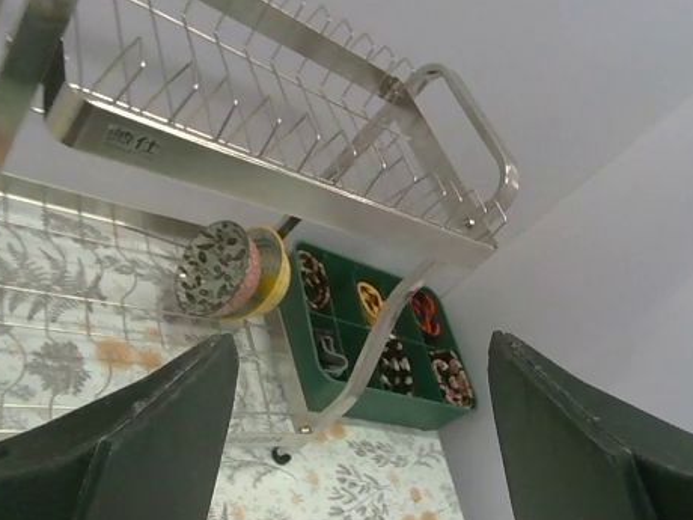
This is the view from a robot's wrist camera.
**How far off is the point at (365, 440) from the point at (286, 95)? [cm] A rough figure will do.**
~46 centimeters.

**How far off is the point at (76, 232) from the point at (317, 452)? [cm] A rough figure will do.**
~40 centimeters.

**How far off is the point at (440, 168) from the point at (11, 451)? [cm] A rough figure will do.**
~53 centimeters.

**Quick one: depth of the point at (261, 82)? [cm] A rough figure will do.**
~68 centimeters.

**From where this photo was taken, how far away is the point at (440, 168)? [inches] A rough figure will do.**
~23 inches.

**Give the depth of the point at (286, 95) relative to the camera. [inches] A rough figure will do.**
~28 inches.

